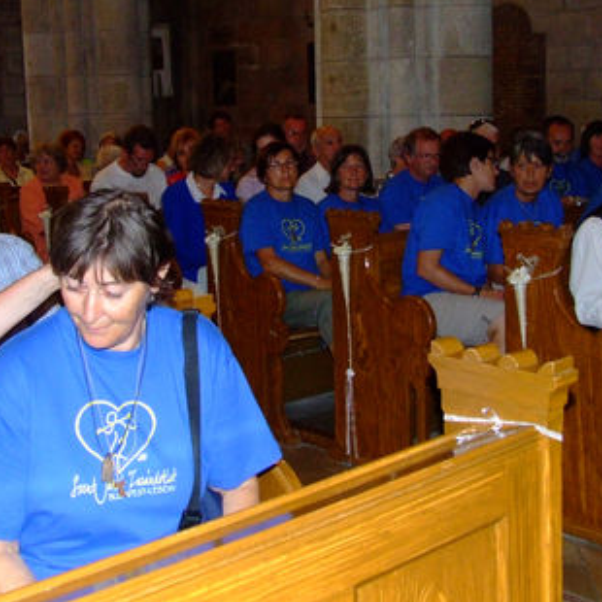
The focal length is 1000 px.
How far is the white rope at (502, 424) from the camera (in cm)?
225.9
